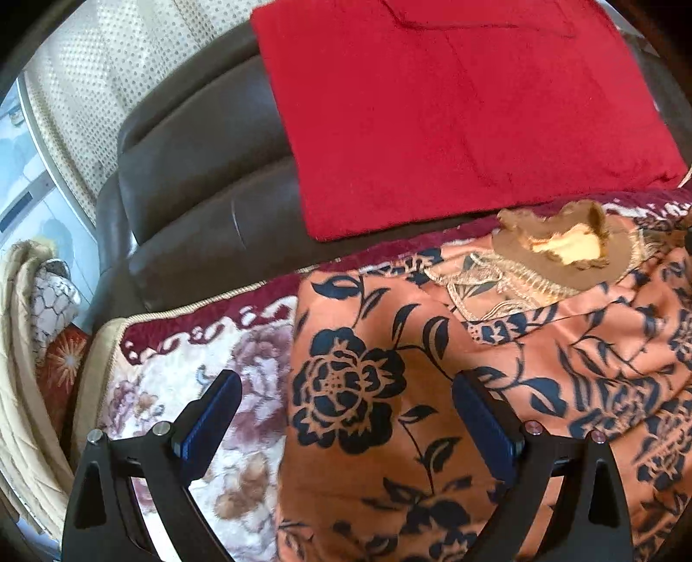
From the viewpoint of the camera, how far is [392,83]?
276 mm

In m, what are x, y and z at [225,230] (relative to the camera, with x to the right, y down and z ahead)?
(-0.184, -0.103, 0.372)

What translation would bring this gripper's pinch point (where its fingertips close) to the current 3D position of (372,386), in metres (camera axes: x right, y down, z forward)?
(0.016, 0.016, 0.013)

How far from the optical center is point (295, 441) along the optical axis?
0.430ft

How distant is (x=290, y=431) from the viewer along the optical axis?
0.136m

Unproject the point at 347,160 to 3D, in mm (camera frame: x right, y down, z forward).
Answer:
(4, -177, 312)

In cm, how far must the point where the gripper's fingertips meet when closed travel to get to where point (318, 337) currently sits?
4.4

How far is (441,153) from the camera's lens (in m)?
0.292

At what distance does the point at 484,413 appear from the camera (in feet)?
0.254

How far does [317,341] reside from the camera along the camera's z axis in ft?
0.556

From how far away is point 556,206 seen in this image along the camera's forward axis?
0.241 meters

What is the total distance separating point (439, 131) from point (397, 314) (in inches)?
10.85

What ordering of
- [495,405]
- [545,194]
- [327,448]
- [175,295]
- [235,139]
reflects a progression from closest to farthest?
[495,405] < [327,448] < [545,194] < [235,139] < [175,295]

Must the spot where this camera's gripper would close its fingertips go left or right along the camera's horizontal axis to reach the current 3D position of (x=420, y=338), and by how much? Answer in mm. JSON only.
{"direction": "right", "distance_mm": 44}

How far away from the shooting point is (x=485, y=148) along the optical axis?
0.909 ft

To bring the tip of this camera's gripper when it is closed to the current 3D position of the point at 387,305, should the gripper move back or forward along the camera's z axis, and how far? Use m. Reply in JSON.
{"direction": "forward", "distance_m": 0.037}

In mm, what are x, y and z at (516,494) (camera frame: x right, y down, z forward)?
(41, 47, 40)

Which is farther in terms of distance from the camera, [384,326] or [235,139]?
[235,139]

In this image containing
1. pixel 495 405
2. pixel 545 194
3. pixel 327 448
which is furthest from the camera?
pixel 545 194

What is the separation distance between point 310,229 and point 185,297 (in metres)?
0.287

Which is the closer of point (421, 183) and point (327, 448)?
point (327, 448)

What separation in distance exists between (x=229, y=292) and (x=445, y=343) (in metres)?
0.361

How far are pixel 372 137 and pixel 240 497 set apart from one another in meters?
0.417

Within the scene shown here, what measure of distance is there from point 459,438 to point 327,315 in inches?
4.50

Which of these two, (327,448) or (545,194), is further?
(545,194)

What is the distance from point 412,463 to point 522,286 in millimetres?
145

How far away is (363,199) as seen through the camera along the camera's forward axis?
322 millimetres
